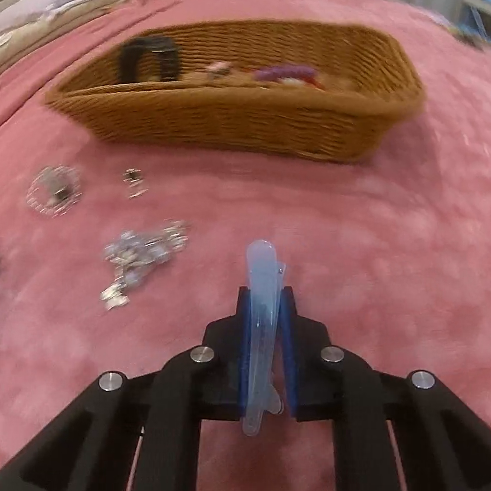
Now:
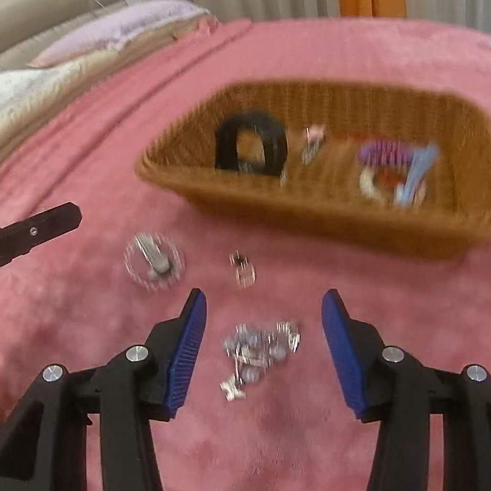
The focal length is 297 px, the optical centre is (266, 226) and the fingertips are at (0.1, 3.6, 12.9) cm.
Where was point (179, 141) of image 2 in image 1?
[87, 76]
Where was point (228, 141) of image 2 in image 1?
[130, 68]
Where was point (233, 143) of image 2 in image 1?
[135, 71]
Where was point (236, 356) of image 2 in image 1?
[117, 261]
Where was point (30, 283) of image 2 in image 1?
out of view
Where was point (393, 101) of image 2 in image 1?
[300, 35]
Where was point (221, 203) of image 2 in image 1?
[119, 121]
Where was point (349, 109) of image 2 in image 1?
[257, 45]
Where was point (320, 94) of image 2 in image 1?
[228, 33]
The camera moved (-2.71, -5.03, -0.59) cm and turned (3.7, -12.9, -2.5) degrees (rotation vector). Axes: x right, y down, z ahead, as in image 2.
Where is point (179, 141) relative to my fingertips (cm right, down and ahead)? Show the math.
In image 1: (87, 76)
Lens distortion: too large to triangulate
Depth ≈ 26.0 cm
Right of the camera ≈ -8.0 cm
Down from the camera ≈ -7.9 cm
Offset = (right, down, depth) - fingertips = (-8.0, -7.9, 26.0) - (0.1, 3.6, 12.9) = (-8.1, -11.5, 13.1) cm
Is that point where the fingertips would close? no
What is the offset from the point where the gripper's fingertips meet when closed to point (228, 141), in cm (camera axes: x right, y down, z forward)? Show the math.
In image 1: (130, 68)
Lens distortion: too large to triangulate
Depth ≈ 23.6 cm
Right of the camera ≈ -3.1 cm
Down from the camera ≈ -7.0 cm
Offset = (right, down, depth) - fingertips = (-3.1, -7.0, 23.6) - (0.1, 3.6, 12.9) = (-3.2, -10.6, 10.7) cm
Is that point where the fingertips would close? no
